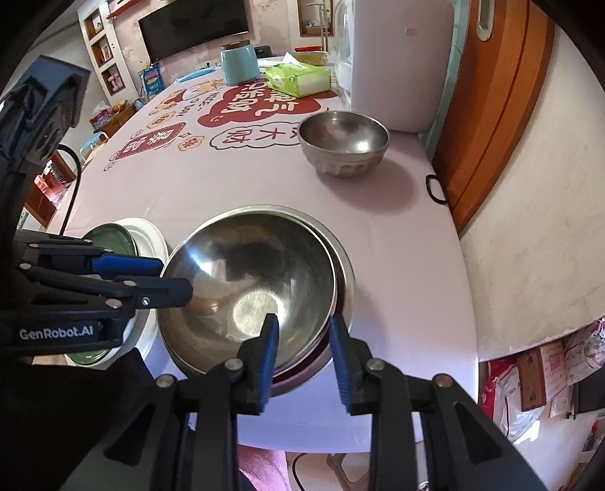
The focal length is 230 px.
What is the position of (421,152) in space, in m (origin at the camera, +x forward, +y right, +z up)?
(0.305, 0.188, 0.173)

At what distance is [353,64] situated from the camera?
225mm

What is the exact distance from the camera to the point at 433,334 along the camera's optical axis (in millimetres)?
180

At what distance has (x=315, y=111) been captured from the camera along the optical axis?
1.243 feet

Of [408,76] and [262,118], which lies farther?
[262,118]

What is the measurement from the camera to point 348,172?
245 millimetres

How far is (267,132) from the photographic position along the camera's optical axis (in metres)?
0.347

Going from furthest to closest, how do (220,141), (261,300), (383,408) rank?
1. (220,141)
2. (261,300)
3. (383,408)

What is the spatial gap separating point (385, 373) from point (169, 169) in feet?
1.340

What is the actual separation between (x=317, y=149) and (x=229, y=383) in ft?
0.748

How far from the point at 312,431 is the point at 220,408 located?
0.451 feet

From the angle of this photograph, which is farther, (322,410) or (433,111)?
(433,111)

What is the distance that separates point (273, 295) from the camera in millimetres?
177

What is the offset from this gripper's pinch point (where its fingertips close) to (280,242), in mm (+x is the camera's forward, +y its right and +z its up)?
(40, -18, 49)

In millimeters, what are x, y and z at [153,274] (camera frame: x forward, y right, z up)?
(150, -114, -11)

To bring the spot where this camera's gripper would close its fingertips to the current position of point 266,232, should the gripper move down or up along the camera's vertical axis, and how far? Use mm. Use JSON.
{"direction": "up", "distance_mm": 57}

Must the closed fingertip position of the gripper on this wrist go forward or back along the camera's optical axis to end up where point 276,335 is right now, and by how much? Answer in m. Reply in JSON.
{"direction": "back", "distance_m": 0.020}

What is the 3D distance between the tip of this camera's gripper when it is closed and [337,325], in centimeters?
2.5

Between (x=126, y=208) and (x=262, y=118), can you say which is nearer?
(x=126, y=208)

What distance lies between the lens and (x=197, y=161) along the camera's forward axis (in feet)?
1.062

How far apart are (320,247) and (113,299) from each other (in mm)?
128

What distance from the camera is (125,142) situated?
43.6 centimetres

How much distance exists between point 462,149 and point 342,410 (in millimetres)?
323

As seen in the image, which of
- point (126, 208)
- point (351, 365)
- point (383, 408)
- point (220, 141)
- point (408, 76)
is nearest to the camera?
point (383, 408)

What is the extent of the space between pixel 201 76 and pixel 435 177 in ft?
3.215

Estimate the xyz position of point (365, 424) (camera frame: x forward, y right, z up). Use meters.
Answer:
(0.149, 0.050, -0.134)

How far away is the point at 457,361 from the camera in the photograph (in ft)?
0.539
